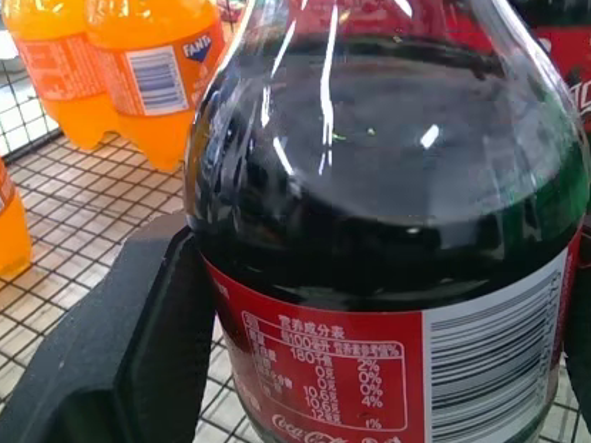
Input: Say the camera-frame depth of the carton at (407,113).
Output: No carton in this image.
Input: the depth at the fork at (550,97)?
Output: No fork visible.
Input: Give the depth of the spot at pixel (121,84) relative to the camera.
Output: About 26.6 cm.
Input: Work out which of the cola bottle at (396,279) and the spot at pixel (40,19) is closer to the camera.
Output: The cola bottle at (396,279).
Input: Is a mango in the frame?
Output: No.
